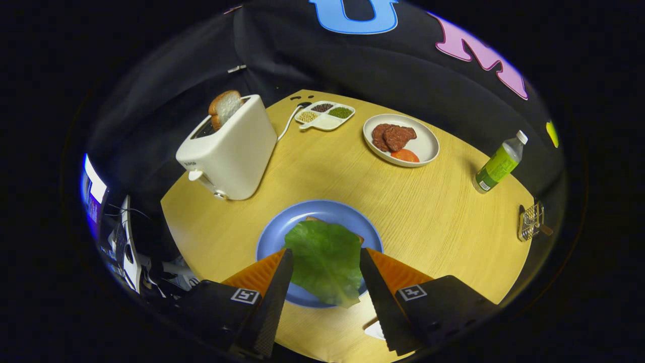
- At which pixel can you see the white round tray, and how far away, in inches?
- (x=428, y=143), 14.3 inches
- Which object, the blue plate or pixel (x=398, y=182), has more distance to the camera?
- Pixel (x=398, y=182).
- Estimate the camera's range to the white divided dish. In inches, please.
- 17.7 inches.
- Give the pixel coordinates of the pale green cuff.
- I can't find the pale green cuff in this picture.
